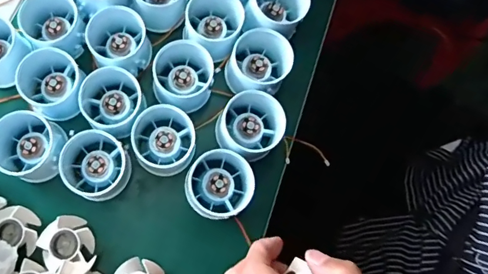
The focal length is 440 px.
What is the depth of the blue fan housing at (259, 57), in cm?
39.2
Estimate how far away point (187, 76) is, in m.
0.370
